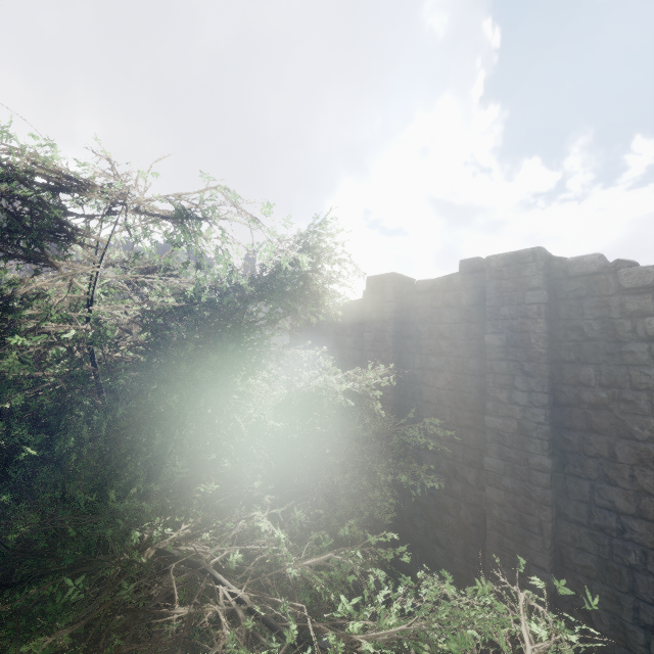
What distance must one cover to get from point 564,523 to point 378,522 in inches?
201

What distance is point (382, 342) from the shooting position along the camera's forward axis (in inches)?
428

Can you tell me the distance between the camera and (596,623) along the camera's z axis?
6.40m

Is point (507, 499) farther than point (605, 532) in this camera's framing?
Yes

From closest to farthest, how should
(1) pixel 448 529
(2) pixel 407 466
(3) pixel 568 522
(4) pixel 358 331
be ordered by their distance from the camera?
(2) pixel 407 466
(3) pixel 568 522
(1) pixel 448 529
(4) pixel 358 331

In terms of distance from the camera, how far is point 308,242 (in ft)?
14.5

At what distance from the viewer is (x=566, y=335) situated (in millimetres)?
7285

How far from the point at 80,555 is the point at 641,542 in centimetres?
878

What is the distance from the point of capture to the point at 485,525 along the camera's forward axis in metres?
8.14

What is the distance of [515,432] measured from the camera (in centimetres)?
748

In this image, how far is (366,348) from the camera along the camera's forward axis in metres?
11.4

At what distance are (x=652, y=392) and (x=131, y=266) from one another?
34.6 feet

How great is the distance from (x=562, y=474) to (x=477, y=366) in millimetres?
2912

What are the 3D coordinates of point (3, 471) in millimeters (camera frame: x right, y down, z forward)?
(-3999, 1788, 4043)

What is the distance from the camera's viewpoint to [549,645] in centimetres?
210

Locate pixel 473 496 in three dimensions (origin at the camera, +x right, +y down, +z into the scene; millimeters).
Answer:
(3791, 4372, 8453)

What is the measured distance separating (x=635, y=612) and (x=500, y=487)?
2.74 m

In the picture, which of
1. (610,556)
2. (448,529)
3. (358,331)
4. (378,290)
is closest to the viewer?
(610,556)

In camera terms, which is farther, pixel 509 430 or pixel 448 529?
pixel 448 529

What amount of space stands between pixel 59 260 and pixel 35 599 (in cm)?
216

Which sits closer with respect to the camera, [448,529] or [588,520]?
[588,520]

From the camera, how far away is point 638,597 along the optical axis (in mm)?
6008

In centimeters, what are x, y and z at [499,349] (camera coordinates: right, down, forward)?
(420, 56, 797)
